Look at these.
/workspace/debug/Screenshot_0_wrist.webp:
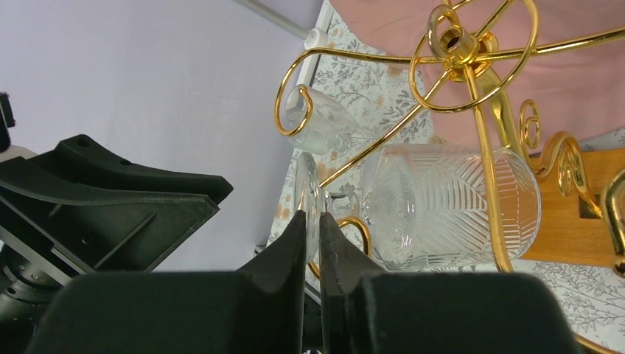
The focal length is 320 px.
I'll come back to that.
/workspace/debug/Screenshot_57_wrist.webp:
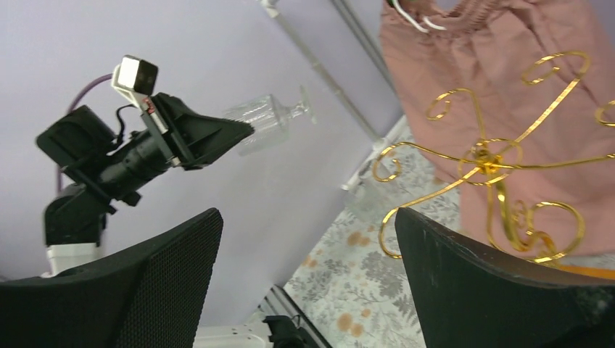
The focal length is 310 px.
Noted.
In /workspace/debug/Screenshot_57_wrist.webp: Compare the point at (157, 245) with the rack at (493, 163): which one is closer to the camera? point at (157, 245)
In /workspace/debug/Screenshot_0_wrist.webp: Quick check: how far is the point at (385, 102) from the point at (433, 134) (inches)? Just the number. 5.0
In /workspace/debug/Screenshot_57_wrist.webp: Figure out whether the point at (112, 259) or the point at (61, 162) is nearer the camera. point at (112, 259)
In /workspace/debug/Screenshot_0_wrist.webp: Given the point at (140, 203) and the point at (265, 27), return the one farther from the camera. point at (265, 27)
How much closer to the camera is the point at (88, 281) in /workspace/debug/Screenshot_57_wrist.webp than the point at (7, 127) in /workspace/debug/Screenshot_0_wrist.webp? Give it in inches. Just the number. 5.5
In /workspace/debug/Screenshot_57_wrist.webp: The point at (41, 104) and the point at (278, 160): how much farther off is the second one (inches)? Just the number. 9.9
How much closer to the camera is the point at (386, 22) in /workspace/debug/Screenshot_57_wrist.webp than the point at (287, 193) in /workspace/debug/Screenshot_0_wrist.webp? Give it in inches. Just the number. 6.7
